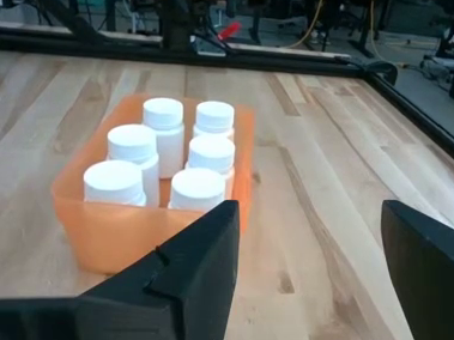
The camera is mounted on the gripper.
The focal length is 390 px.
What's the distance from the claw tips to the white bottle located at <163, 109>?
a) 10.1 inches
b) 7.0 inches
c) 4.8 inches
a)
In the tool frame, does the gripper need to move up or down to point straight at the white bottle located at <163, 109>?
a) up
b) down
b)
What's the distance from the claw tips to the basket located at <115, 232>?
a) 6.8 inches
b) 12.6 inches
a)
